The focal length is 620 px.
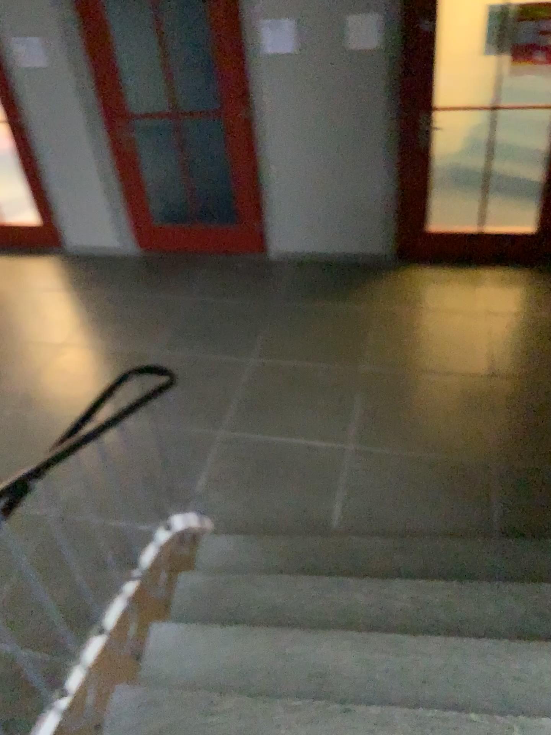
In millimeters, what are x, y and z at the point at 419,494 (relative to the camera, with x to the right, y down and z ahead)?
(710, 658, 3035)

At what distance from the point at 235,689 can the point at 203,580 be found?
0.62 metres

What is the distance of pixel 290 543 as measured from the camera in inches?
107

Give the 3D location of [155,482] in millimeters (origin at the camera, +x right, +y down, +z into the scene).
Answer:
(-625, 643, 3246)

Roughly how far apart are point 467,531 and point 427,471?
432 mm

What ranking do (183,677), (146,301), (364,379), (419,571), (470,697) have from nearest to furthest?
(470,697)
(183,677)
(419,571)
(364,379)
(146,301)

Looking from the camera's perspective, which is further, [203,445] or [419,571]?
[203,445]

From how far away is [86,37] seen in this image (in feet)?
14.1

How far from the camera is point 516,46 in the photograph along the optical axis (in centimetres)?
385

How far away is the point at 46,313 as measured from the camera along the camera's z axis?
4.74 m

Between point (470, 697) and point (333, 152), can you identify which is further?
point (333, 152)

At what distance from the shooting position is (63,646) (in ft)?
8.32

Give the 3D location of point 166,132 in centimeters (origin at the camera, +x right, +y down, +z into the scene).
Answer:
(-81, -172, 467)

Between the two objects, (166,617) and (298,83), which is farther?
(298,83)

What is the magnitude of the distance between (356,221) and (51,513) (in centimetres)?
299

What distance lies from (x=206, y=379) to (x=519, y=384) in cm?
187

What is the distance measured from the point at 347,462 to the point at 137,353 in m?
1.72

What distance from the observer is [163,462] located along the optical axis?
336 centimetres

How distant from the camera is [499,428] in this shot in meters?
3.32

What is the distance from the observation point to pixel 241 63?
4227 mm

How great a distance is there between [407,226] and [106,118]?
7.95 feet

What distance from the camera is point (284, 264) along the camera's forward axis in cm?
493

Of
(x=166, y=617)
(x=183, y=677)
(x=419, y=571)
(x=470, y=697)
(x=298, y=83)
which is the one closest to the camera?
(x=470, y=697)
